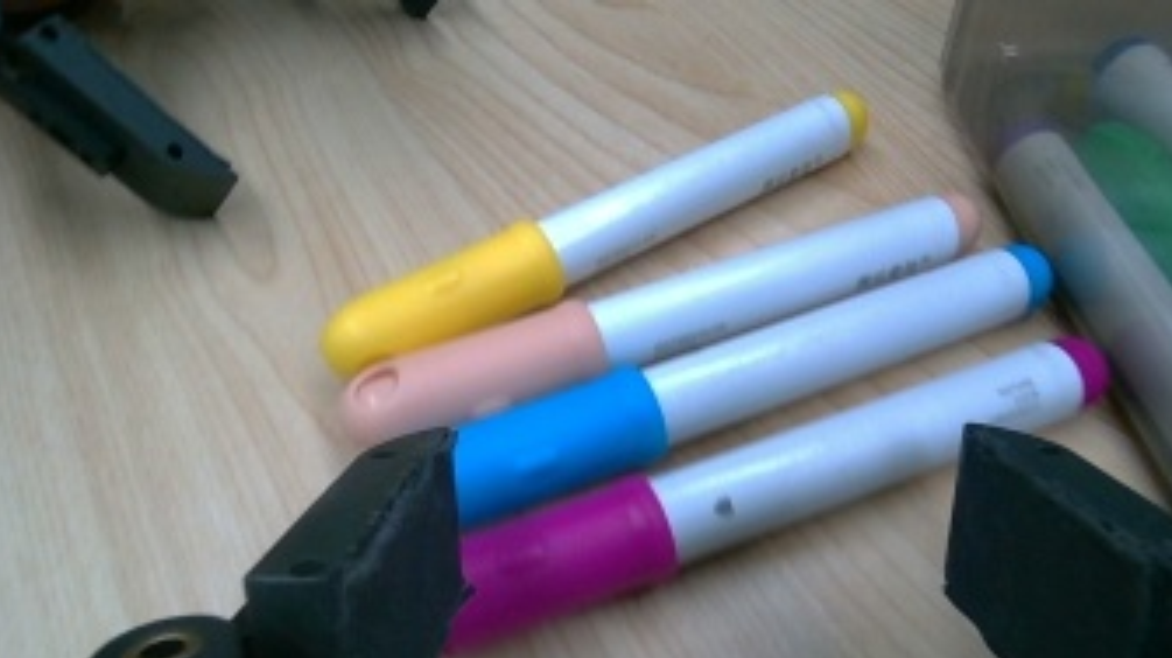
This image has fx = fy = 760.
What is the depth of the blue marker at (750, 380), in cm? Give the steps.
Real size ≈ 1.4 cm
Endpoints: (735, 337), (762, 412)
Size in the image = √((762 − 735)² + (412 − 337)²) = 80 px
Depth = focal length × real size ÷ size in the image = 760 × 1.4 ÷ 80 = 13.3 cm
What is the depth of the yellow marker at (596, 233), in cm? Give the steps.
Real size ≈ 1.4 cm
Endpoints: (581, 201), (611, 264)
Size in the image = √((611 − 581)² + (264 − 201)²) = 70 px
Depth = focal length × real size ÷ size in the image = 760 × 1.4 ÷ 70 = 15.2 cm
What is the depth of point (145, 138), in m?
0.148
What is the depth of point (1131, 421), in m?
0.143
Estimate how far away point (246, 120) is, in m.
0.194
